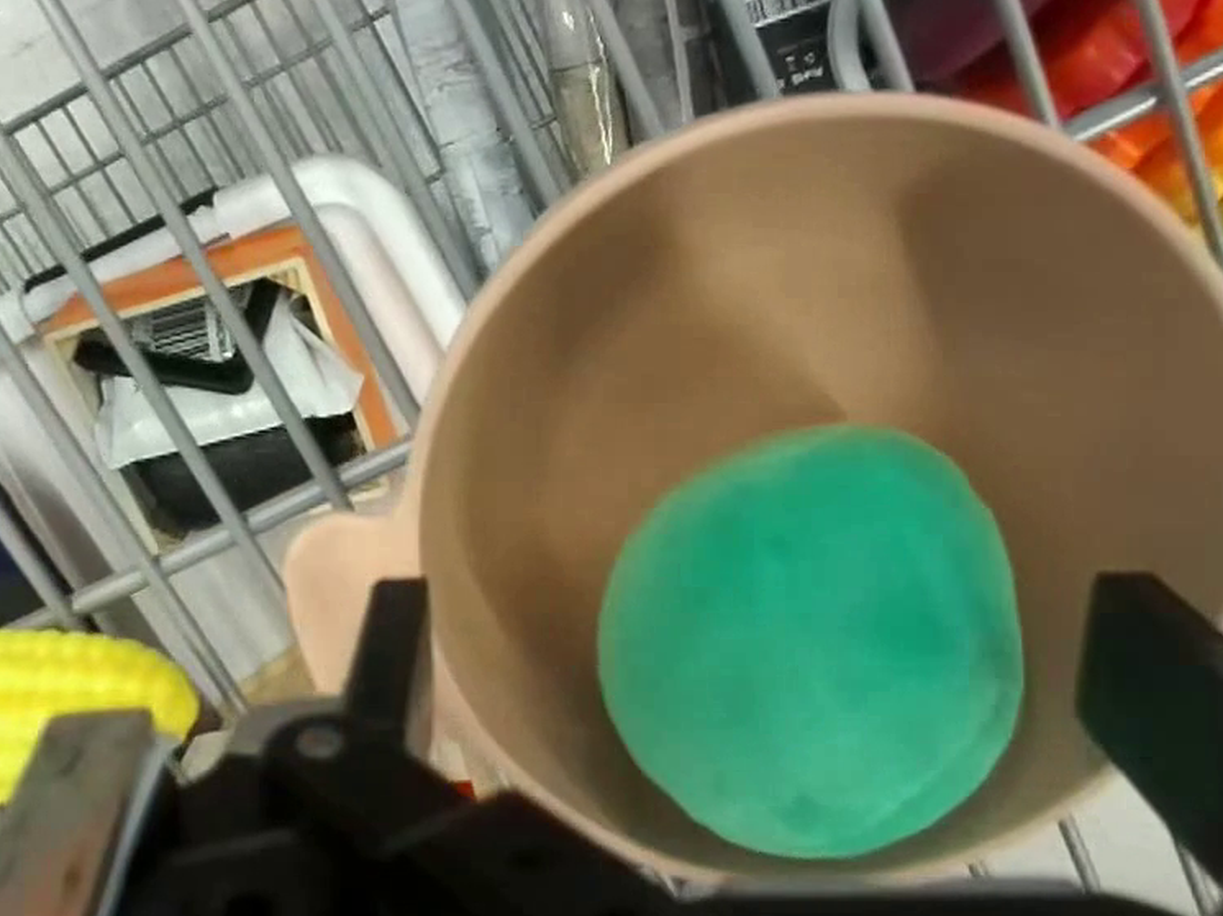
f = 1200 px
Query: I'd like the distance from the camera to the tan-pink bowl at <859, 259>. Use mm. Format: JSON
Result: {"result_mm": 188}
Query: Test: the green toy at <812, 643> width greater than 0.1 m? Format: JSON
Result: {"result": false}
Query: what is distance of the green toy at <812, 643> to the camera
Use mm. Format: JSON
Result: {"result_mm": 184}
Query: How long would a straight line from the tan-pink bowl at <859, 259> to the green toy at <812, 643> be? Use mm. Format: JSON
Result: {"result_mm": 60}
